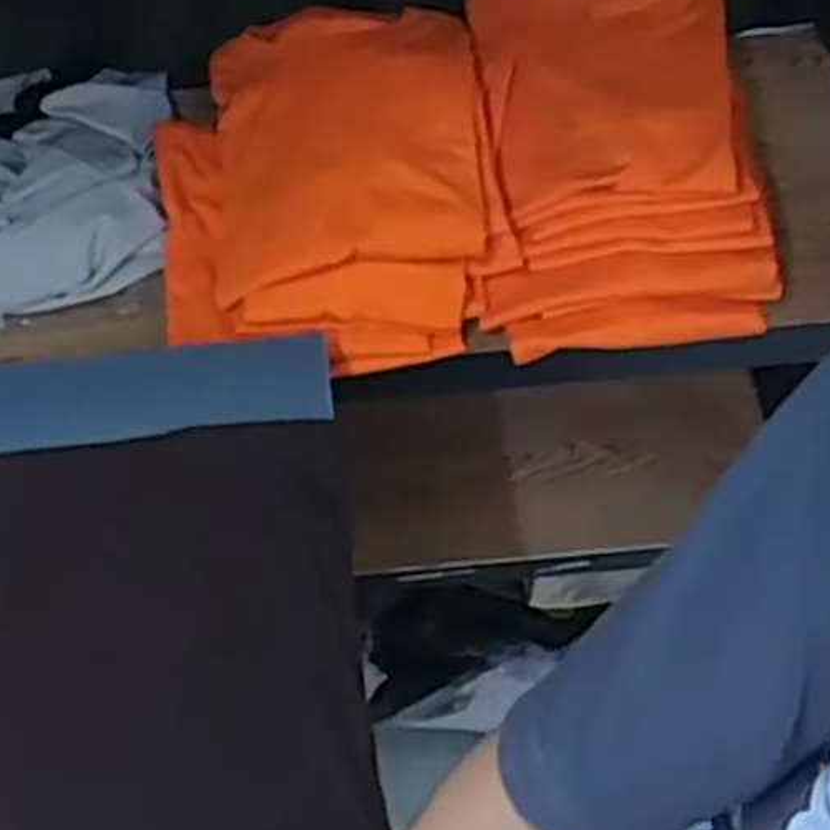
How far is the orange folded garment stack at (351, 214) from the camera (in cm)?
90.8
